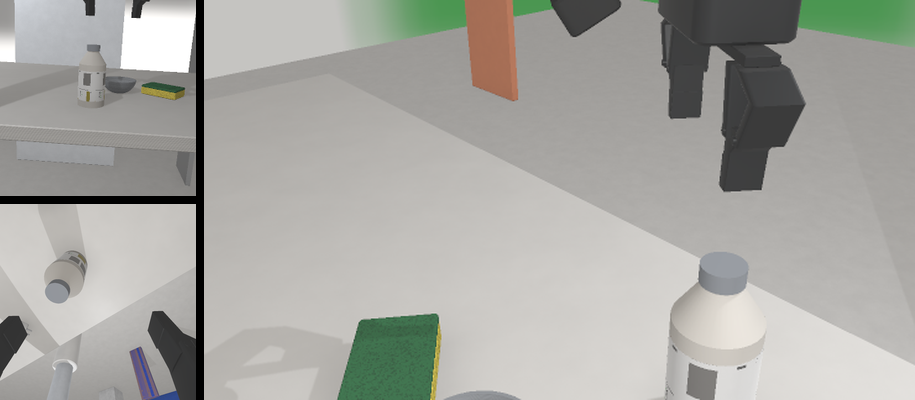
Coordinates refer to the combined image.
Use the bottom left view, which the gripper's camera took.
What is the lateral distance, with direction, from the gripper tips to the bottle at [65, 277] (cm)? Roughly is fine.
left 3 centimetres
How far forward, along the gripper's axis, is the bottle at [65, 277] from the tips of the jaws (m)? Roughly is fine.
about 0.08 metres
